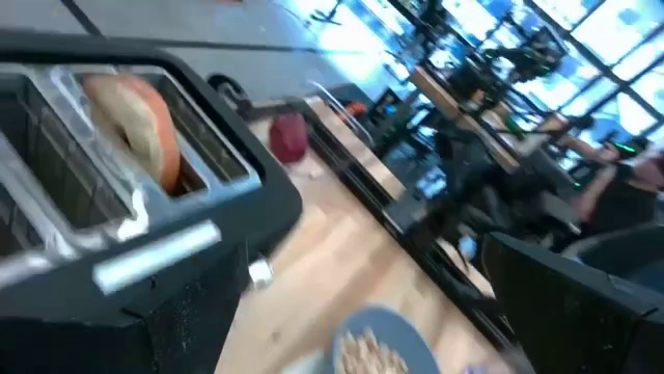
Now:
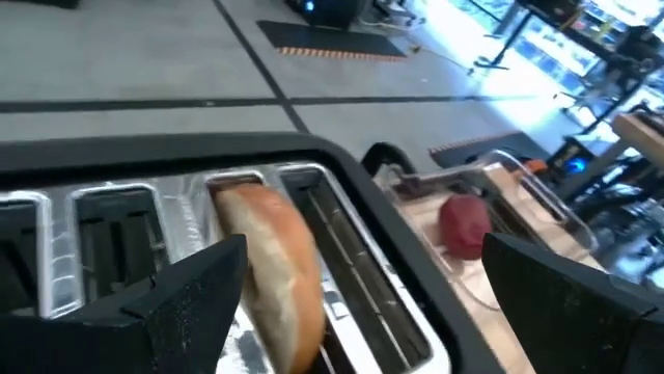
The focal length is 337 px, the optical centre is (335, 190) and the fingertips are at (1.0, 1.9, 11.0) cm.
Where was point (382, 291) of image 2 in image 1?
[218, 149]
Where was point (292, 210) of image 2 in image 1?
[150, 89]
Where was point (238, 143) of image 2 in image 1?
[94, 47]
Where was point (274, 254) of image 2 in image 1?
[141, 112]
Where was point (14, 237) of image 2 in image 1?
out of view
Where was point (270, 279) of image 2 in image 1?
[138, 127]
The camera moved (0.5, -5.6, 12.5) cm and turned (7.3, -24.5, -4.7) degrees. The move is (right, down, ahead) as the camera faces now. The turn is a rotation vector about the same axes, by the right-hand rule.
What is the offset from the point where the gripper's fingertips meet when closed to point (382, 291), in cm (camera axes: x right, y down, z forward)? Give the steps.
Same point in image 1: (218, 149)
Lens distortion: small
With the camera's turn undone = (218, 149) rotated by (-7.3, 24.5, 4.7) degrees = (369, 191)
Disparity in y = 191 − 291 = -100 px
Pixels from centre = 191 − 190 = 1 px
Depth = (focal length × move down − pixels from centre × move ahead) ÷ disparity = (337 × (-5.6) − 1 × 12.5) ÷ (-100) = (-1887.2 − 12.5) ÷ (-100) = -1899.7 ÷ (-100) = 19.0 cm
Right of the camera = (x − centre x) × depth ÷ focal length = (382 − 335) × 19.0 ÷ 337 = 2.6 cm
Down from the camera = (y − centre y) × depth ÷ focal length = (291 − 190) × 19.0 ÷ 337 = 5.7 cm
Offset = (right, down, depth) − fingertips = (2.6, 5.7, 19.0) − (1.0, 1.9, 11.0) = (1.6, 3.8, 8.0) cm
Would closing now pinch that exact spot? no
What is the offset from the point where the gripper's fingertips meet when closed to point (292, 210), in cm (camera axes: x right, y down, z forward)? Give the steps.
Same point in image 1: (150, 89)
Lens distortion: small
With the camera's turn undone = (150, 89) rotated by (-7.3, 24.5, 4.7) degrees = (318, 136)
Disparity in y = 136 − 210 = -74 px
Pixels from centre = 136 − 190 = -54 px
Depth = (focal length × move down − pixels from centre × move ahead) ÷ disparity = (337 × (-5.6) − (-54) × 12.5) ÷ (-74) = (-1887.2 − (-675)) ÷ (-74) = -1212.2 ÷ (-74) = 16.4 cm
Right of the camera = (x − centre x) × depth ÷ focal length = (292 − 335) × 16.4 ÷ 337 = -2.1 cm
Down from the camera = (y − centre y) × depth ÷ focal length = (210 − 190) × 16.4 ÷ 337 = 1.0 cm
Offset = (right, down, depth) − fingertips = (-2.1, 1.0, 16.4) − (1.0, 1.9, 11.0) = (-3.1, -0.9, 5.4) cm
Would closing now pinch that exact spot? no
